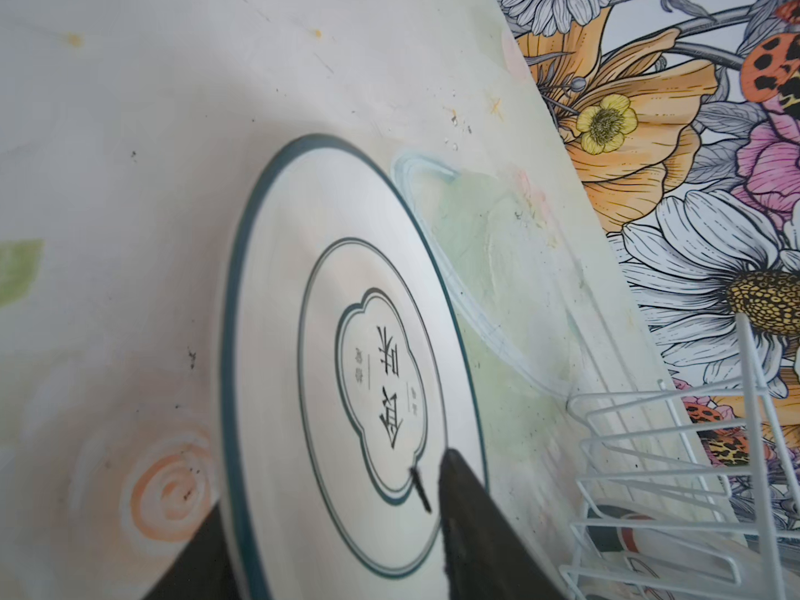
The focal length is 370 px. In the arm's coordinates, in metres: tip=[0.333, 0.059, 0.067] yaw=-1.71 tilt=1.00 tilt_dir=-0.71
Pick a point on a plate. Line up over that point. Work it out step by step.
Plate: at (348, 400)
Where the gripper would land: (251, 453)
Error right in the image ≈ 0.037 m
Error up in the image ≈ 0.017 m
Image right, in the arm's axes = (cos(yaw), sin(yaw)) = (cos(-1.71), sin(-1.71)) = (-0.139, -0.990)
Image up, in the arm's axes = (-sin(yaw), cos(yaw)) = (0.990, -0.139)
Move = error right × image right + error up × image up = 0.037 × (-0.139, -0.990) + 0.017 × (0.990, -0.139) = (0.012, -0.039) m
Target = tip + move = (0.333, 0.059) + (0.012, -0.039) = (0.345, 0.020) m
Distance to move = √(0.012² + (-0.039)²) = 0.041 m
Lined up before the move (within 0.02 m)? 0.041 ≥ 0.02, so no
